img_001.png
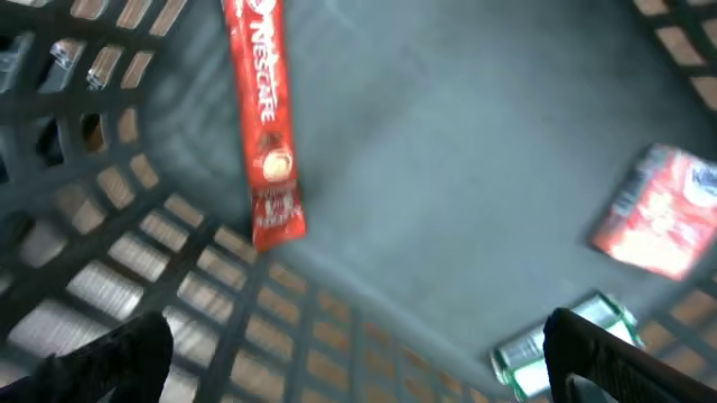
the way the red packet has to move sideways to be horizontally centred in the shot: left.
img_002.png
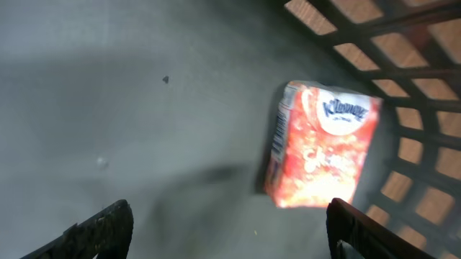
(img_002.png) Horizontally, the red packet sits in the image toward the right.
